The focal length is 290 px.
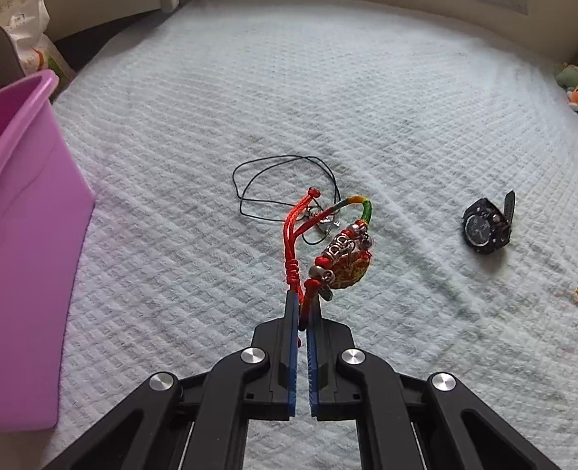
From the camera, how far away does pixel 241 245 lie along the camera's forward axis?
299 millimetres

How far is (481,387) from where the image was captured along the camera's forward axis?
0.725 feet

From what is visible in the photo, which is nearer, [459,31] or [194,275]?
[194,275]

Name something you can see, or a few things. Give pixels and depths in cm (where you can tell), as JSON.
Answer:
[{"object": "bag", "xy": [34, 35]}, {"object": "necklace", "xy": [264, 188]}, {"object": "red cord bracelet", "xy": [340, 254]}, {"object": "white bedspread", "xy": [349, 107], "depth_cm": 41.2}]

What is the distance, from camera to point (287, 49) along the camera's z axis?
1.672ft

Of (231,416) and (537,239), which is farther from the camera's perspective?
(537,239)

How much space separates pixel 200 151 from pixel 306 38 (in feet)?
1.331

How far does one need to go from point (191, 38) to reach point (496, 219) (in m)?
0.700

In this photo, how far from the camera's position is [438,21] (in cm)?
70.3

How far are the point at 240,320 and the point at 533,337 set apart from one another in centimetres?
34.0

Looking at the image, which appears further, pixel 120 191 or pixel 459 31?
pixel 459 31

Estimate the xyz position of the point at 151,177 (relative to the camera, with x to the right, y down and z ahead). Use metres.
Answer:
(-0.175, -0.072, 0.338)

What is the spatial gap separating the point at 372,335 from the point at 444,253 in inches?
5.07

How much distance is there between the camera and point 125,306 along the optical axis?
0.261 meters

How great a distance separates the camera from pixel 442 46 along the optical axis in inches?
23.01

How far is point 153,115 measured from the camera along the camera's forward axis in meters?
0.398

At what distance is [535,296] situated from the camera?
268mm

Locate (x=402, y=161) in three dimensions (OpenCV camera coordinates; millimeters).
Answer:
(152, -98, 363)
